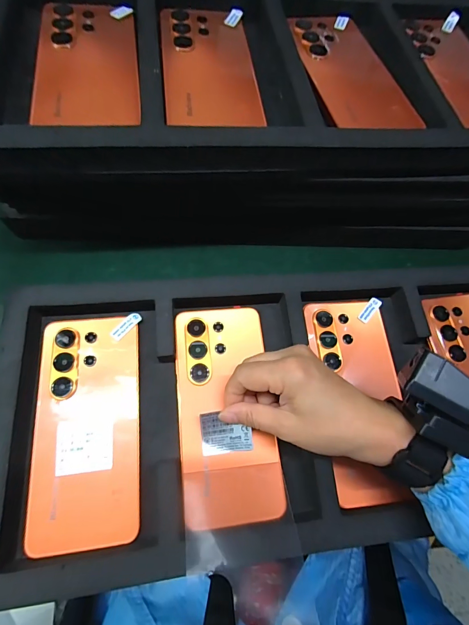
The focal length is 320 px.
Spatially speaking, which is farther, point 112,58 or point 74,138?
point 112,58

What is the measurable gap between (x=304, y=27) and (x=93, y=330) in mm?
345

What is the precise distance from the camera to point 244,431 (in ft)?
0.83

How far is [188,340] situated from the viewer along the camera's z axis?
0.909ft

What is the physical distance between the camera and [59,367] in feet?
0.85

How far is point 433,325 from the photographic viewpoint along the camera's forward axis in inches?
11.92

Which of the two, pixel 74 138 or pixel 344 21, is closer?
pixel 74 138

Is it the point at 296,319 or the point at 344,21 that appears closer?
the point at 296,319

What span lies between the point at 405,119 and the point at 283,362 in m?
0.23

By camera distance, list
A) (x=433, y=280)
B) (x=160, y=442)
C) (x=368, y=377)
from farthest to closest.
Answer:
(x=433, y=280) > (x=368, y=377) > (x=160, y=442)

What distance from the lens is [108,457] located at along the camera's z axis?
9.52 inches

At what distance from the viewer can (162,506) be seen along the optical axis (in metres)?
0.23

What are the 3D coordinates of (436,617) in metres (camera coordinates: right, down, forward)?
(0.204, 0.308, 0.320)

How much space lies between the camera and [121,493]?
233 mm

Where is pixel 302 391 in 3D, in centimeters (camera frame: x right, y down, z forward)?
(4.5, 5.2, 20.9)

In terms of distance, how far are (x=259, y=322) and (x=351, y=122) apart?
182 millimetres

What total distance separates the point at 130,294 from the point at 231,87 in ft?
0.63

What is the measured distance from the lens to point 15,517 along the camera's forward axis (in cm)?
21.7

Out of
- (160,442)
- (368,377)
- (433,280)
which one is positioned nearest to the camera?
(160,442)

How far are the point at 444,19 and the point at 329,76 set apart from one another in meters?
0.17

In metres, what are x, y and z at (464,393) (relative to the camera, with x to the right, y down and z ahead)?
(0.138, 0.049, 0.190)

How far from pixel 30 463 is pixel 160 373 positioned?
11.2 centimetres

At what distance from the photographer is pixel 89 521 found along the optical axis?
22.5cm
